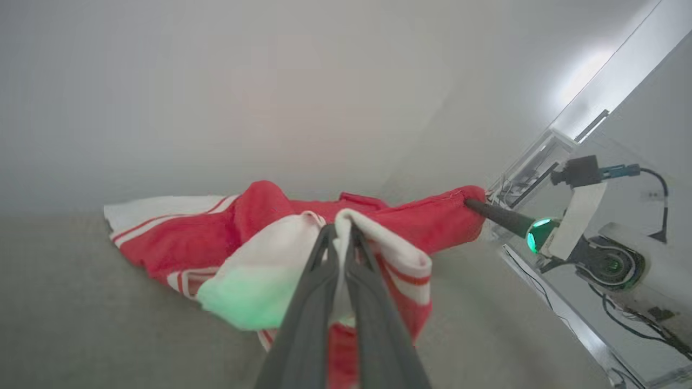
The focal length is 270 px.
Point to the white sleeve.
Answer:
[254,270]

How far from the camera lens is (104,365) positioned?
0.487ft

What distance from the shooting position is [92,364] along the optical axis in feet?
0.480
